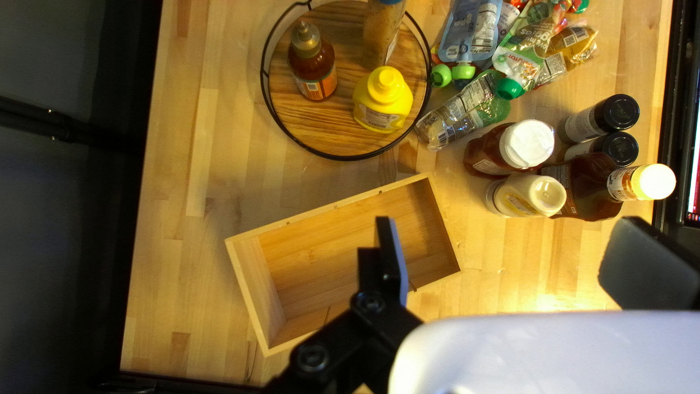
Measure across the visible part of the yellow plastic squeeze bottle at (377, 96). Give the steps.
True span ≈ 6.9 cm
Edge pixels: (354, 89), (410, 108)
Span in pixels = √((410 − 354)² + (108 − 89)²) = 59 px
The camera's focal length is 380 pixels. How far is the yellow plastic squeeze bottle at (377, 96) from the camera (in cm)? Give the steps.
Depth = focal length × true span / span in pixels = 380 × 6.9 / 59 = 44.4 cm
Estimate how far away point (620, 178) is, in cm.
39.3
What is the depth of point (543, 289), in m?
0.56
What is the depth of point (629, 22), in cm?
56.8
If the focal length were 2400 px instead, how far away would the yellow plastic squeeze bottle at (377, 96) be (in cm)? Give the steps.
Depth = focal length × true span / span in pixels = 2400 × 6.9 / 59 = 280.7 cm
